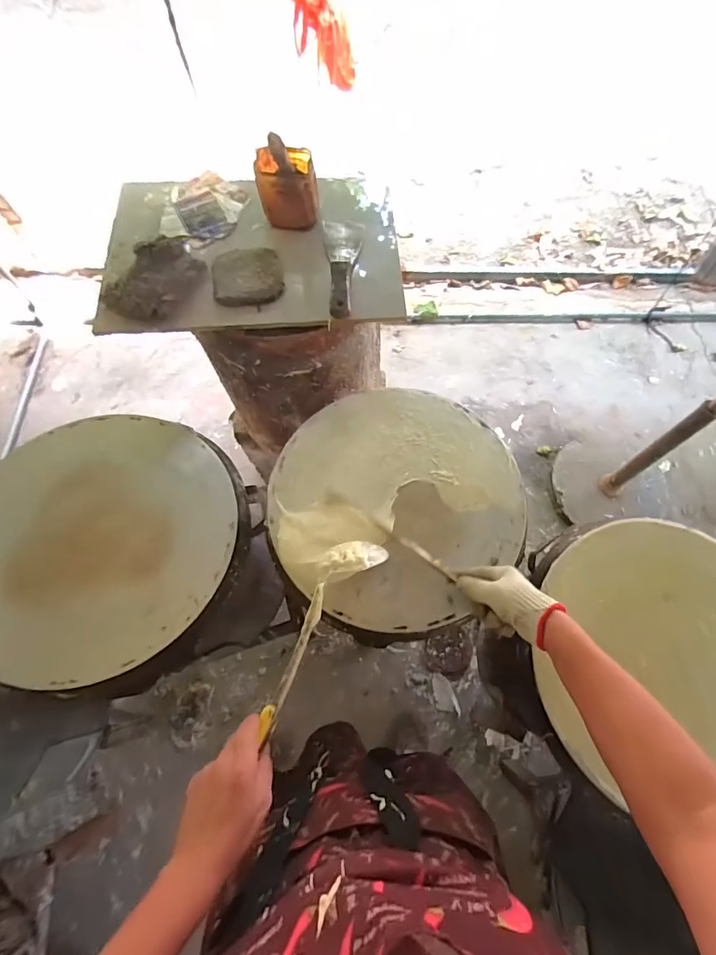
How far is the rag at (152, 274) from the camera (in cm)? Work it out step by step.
Opposite edges: (184, 238), (122, 317)
True span across the line of sight ≈ 16.0 cm
Span in the image = √((184 - 122)² + (317 - 238)²) = 100 px
Focal length ≈ 430 px
Distance = focal length · true span / span in the image = 430 · 16.0 / 100 = 68.8 cm
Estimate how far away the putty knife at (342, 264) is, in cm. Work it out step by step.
Opposite edges: (338, 222), (347, 318)
True span across the line of sight ≈ 16.1 cm
Span in the image = √((347 - 338)² + (318 - 222)²) = 96 px
Distance = focal length · true span / span in the image = 430 · 16.1 / 96 = 72.1 cm
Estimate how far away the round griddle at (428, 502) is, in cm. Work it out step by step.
Opposite edges: (267, 515), (526, 515)
True span across the line of sight ≈ 39.7 cm
Span in the image = 526 - 267 = 259 px
Distance = focal length · true span / span in the image = 430 · 39.7 / 259 = 65.9 cm
